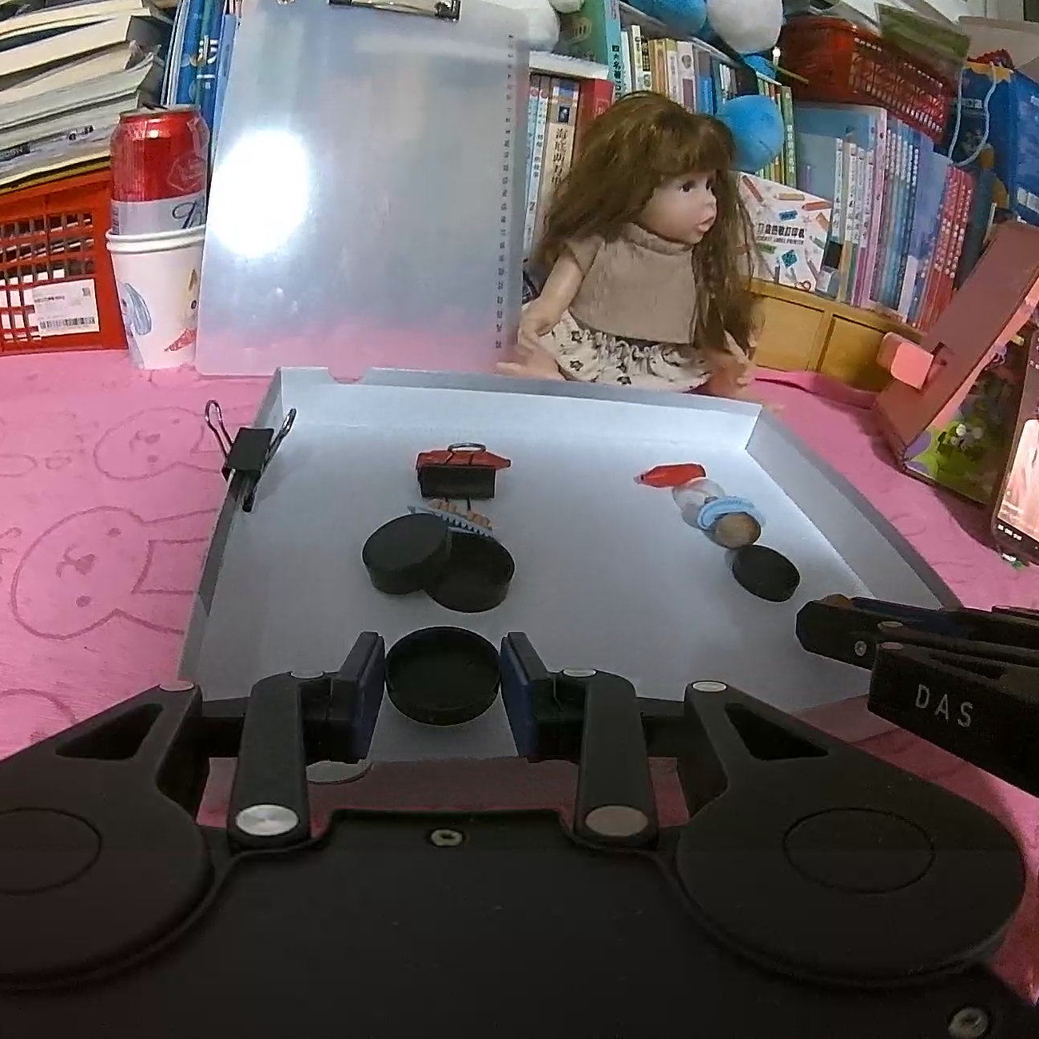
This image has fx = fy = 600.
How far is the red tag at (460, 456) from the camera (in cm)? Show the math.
Real size ≈ 4.5 cm
Opposite edges: (417, 456), (507, 458)
Size in the image = √((507 − 417)² + (458 − 456)²) = 90 px
Depth = focal length × real size / size in the image = 600 × 4.5 / 90 = 30.0 cm
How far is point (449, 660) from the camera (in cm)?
16.7
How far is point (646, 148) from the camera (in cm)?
32.3
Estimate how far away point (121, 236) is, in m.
0.318
